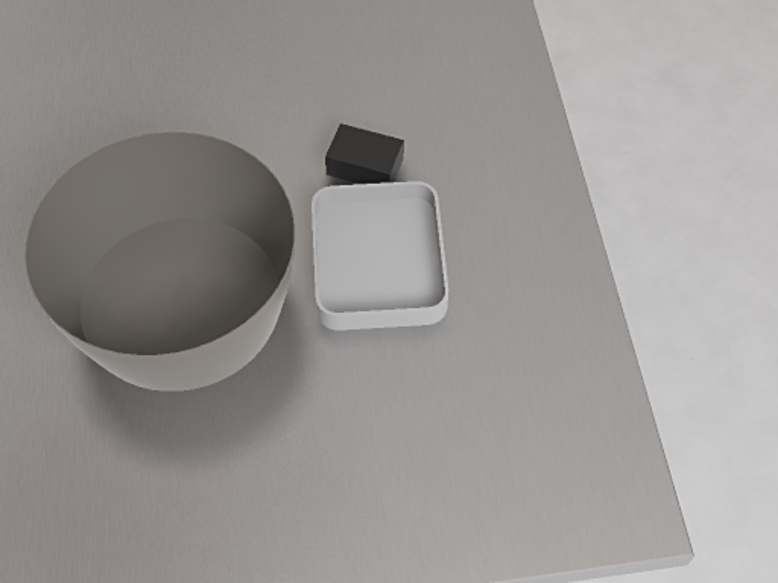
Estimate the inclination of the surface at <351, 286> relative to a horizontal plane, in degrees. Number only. 0
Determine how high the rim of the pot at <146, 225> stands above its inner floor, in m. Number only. 0.109
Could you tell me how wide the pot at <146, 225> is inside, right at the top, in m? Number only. 0.234
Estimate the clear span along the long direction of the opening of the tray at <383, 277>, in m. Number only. 0.143
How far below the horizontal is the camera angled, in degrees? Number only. 59
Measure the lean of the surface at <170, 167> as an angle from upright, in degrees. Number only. 11
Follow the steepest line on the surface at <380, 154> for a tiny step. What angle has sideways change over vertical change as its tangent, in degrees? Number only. 90
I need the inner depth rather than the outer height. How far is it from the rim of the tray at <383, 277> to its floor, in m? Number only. 0.024
